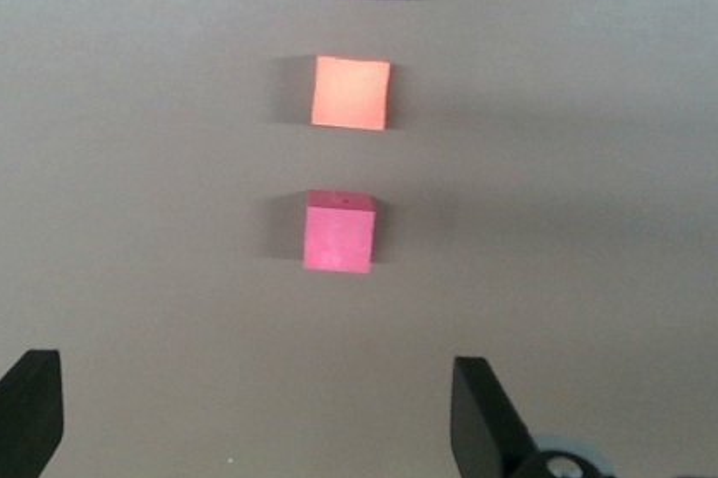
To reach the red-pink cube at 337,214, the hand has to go right.
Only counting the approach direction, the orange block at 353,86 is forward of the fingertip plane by 419 millimetres.
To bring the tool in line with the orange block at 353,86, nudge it right.
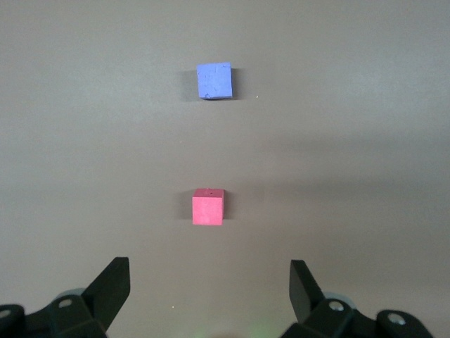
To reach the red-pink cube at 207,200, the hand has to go left.
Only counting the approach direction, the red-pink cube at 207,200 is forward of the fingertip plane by 378 millimetres.
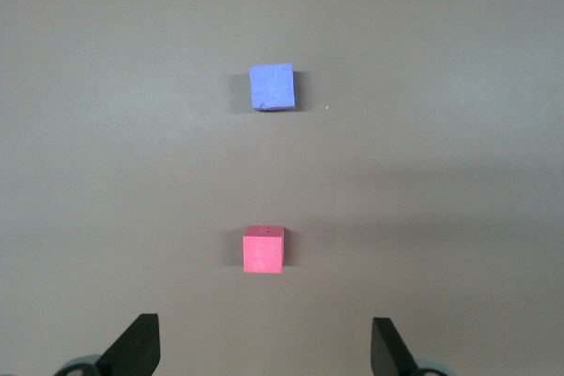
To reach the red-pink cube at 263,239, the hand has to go left.
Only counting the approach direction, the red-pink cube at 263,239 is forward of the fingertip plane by 388 millimetres.
